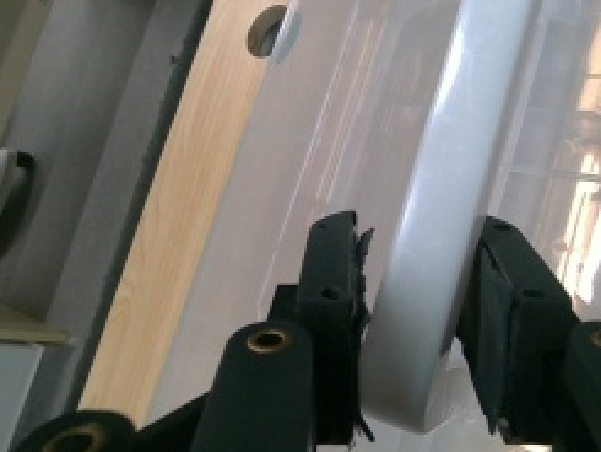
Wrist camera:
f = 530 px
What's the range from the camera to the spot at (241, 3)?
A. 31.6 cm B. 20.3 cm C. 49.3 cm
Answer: C.
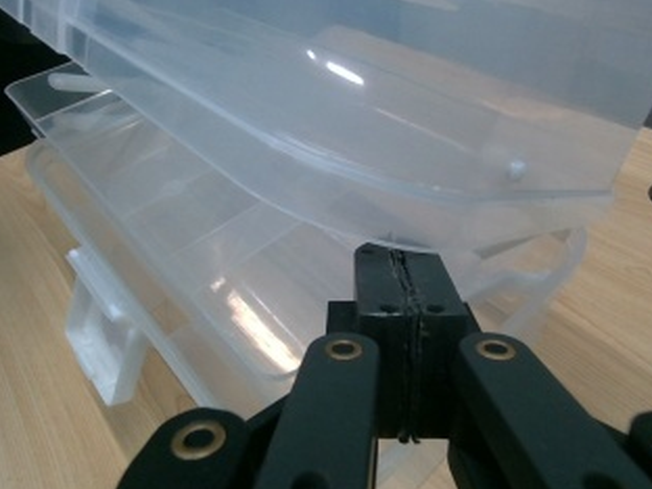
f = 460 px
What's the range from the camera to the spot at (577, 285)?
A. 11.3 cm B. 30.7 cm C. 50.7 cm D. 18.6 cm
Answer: B.
